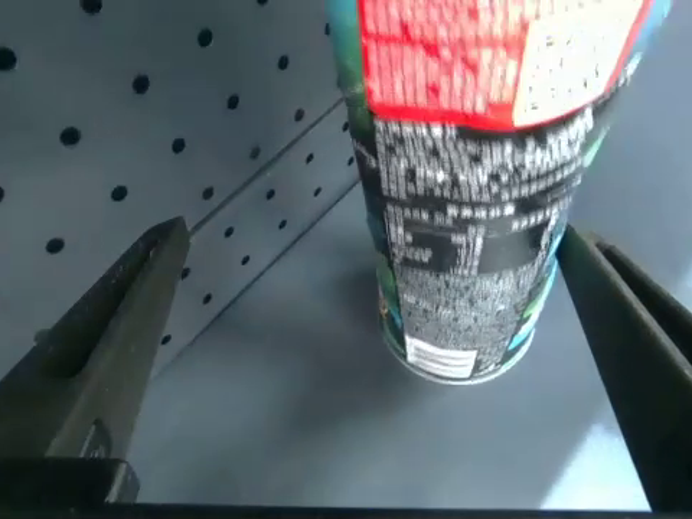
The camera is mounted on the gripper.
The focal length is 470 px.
Query: Give me the range from the camera to the spot at (273, 48). [inches] Answer in JSON.
Result: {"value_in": 6.3}
Query: Depth reading at the spot at (274, 61)? [inches] Answer in JSON.
Result: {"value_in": 6.5}
Query: Give me the depth of the spot at (630, 241). [inches] Answer in JSON.
Result: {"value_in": 8.9}
Query: Is it the spot at (105, 206) or the spot at (323, 87) that's farther from the camera? Answer in JSON.
Result: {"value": "spot at (323, 87)"}
